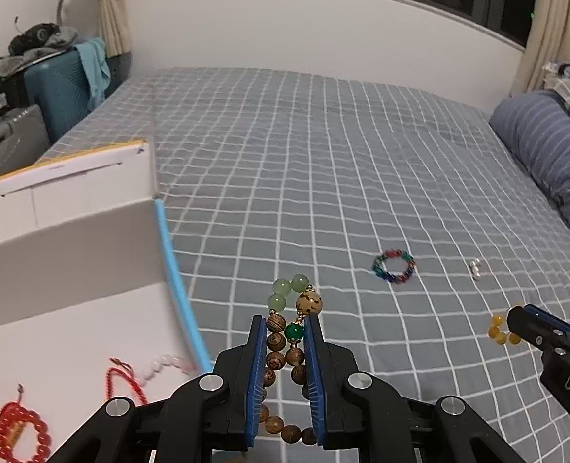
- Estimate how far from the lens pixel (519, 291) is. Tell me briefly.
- About 370 millimetres.
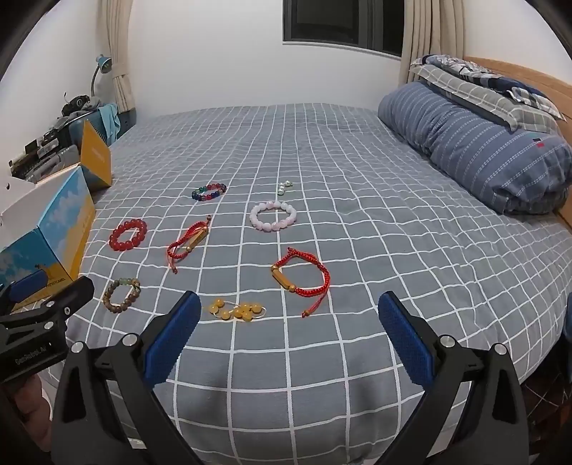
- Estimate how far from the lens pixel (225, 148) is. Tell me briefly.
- About 648 millimetres.
